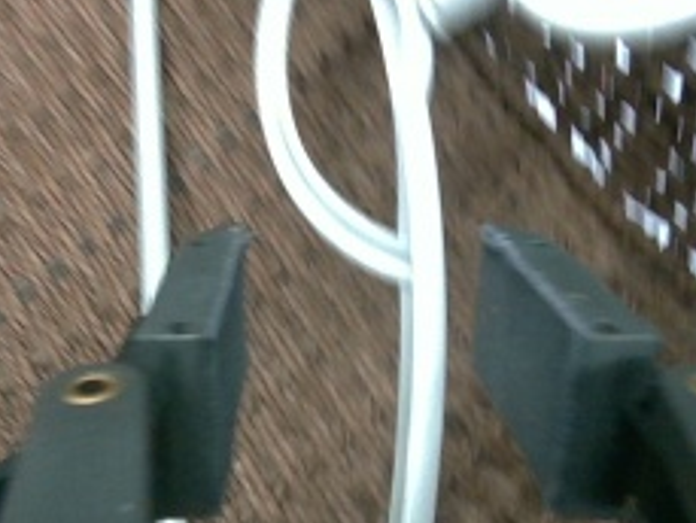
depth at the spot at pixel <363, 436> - 19.6 centimeters
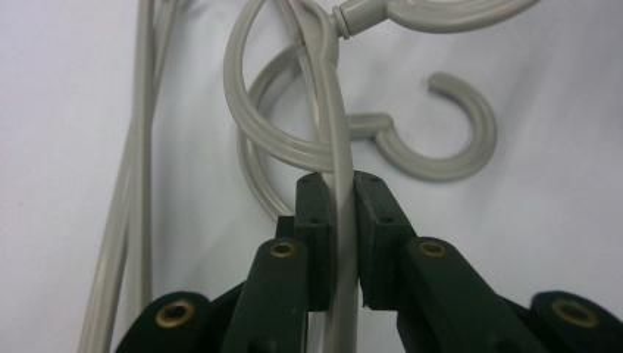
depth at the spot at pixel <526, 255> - 14.0 centimeters
